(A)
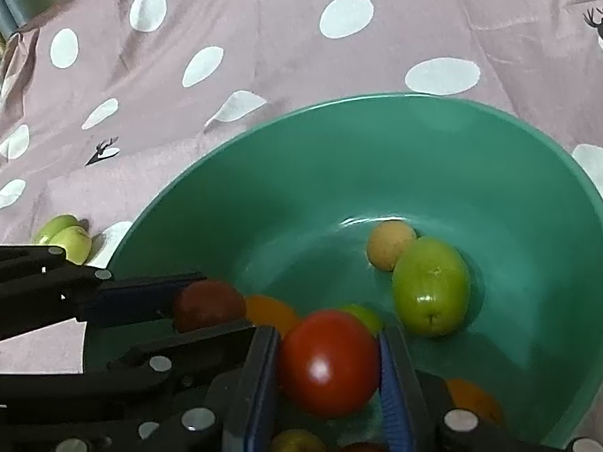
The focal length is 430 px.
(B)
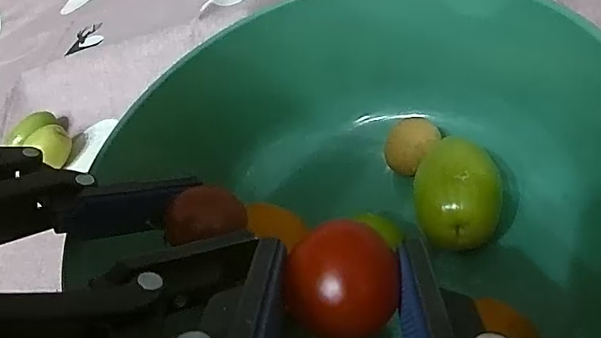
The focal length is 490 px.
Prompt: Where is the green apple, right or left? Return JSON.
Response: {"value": "right"}

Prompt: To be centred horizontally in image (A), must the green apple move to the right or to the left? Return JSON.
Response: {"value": "left"}

